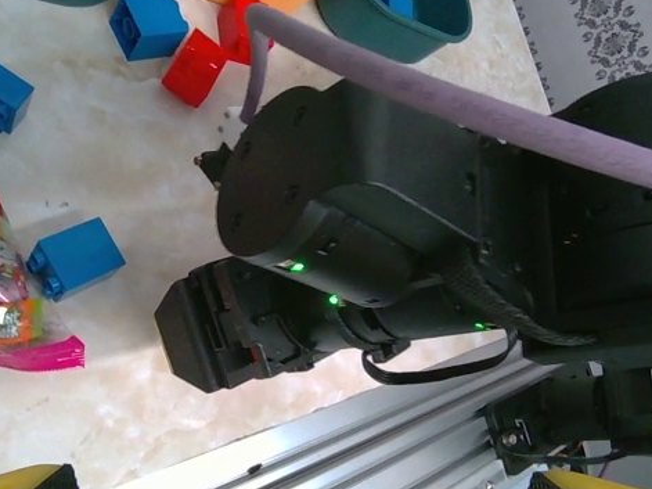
Query: Shifting my gaze from the blue brick at column 78, row 256 to the red lego at column 191, row 76 in this shot, do my eyes move right or left?
A) right
B) left
Result: A) right
Query: Was the camera aimed too far right to have the blue brick at column 78, row 256 centred?
A) yes
B) no
Result: A) yes
Query: Using clock directions with 12 straight ahead, is the red lego at column 191, row 76 nearer 9 o'clock or 3 o'clock for someone in front of the camera facing it?
A) 3 o'clock
B) 9 o'clock
Result: A) 3 o'clock
